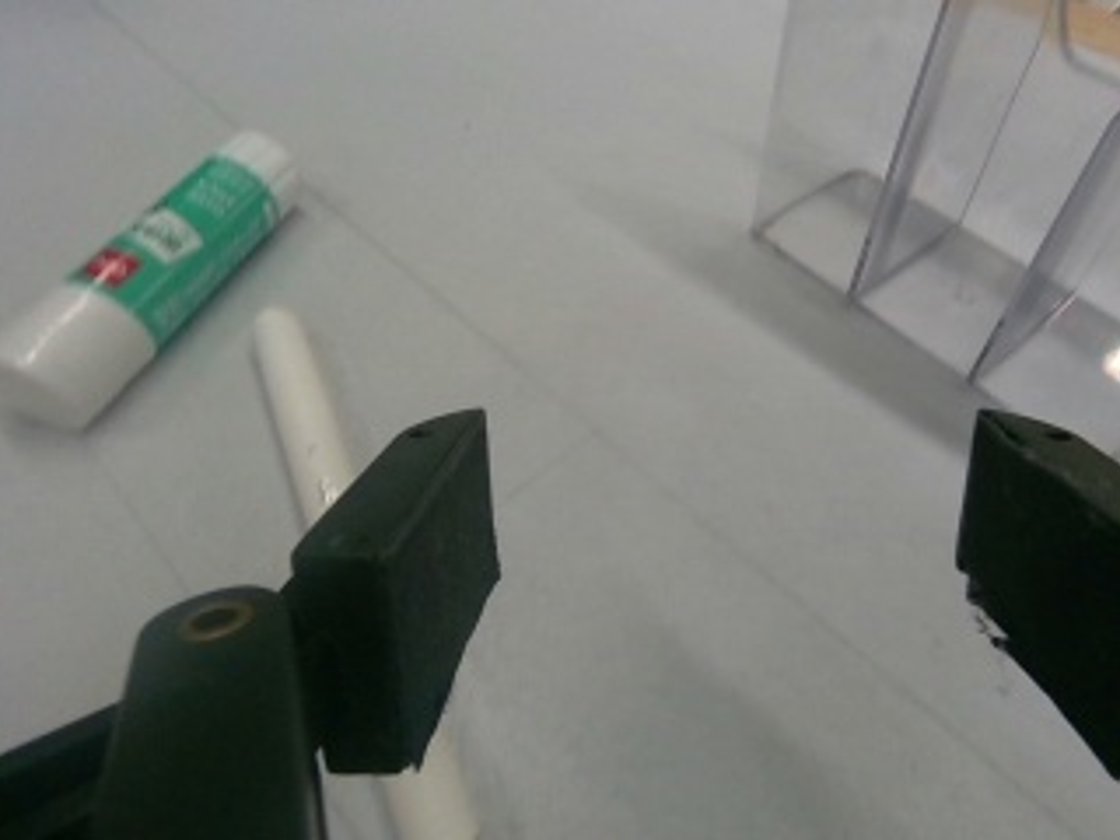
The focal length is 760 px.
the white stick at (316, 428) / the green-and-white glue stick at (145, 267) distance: 65 millimetres.
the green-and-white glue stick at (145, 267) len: 99 millimetres.
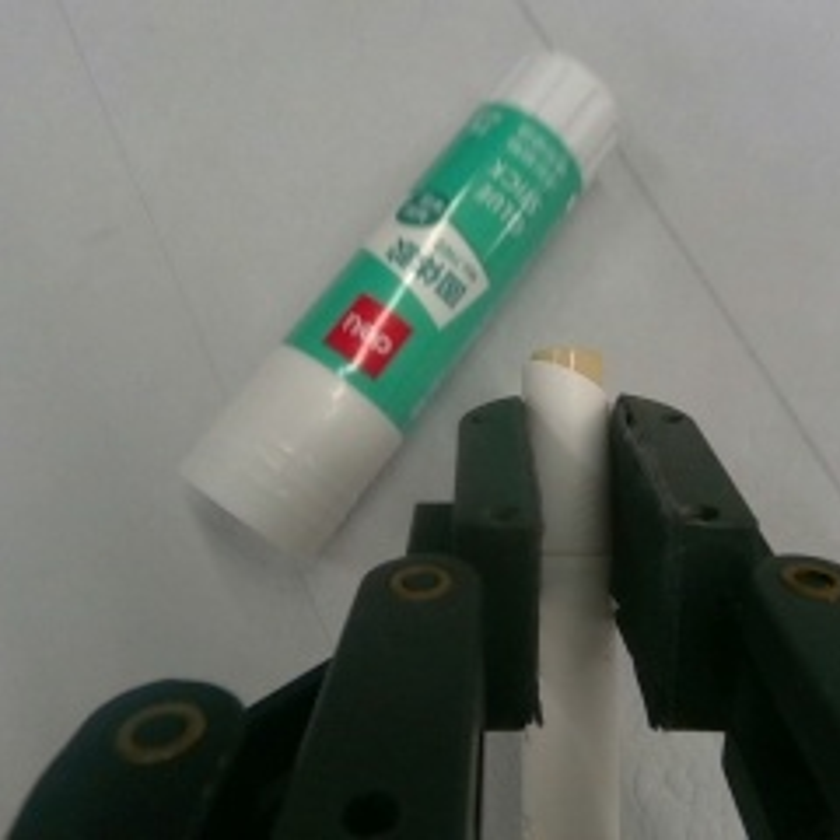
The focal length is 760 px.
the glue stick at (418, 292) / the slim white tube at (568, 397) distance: 38 millimetres.
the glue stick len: 96 millimetres.
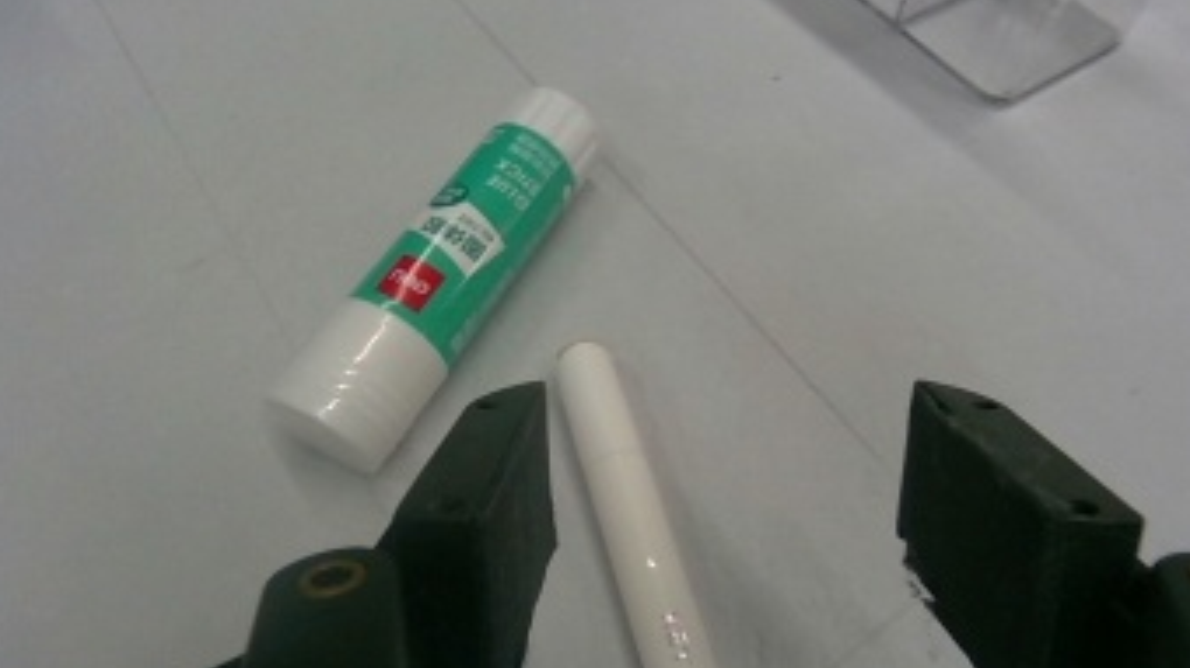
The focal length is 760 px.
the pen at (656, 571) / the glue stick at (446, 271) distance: 74 millimetres.
